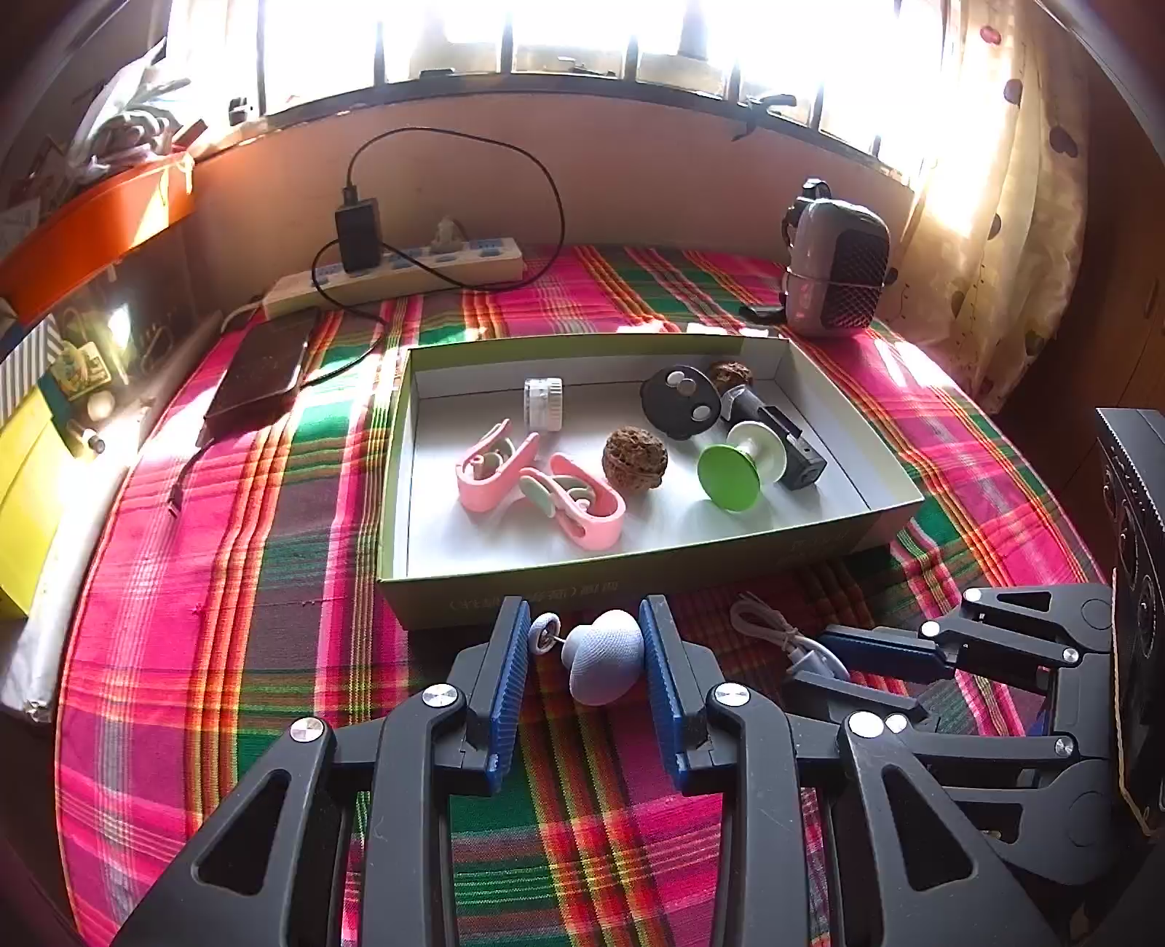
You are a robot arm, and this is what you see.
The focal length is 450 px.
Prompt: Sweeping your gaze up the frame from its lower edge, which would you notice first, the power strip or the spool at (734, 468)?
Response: The spool.

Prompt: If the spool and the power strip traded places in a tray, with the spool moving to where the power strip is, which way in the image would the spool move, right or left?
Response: Left.

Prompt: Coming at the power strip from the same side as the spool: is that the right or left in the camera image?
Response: Right.

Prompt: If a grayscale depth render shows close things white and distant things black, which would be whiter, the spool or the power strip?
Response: The spool.

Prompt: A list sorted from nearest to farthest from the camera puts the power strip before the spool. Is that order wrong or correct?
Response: Wrong.

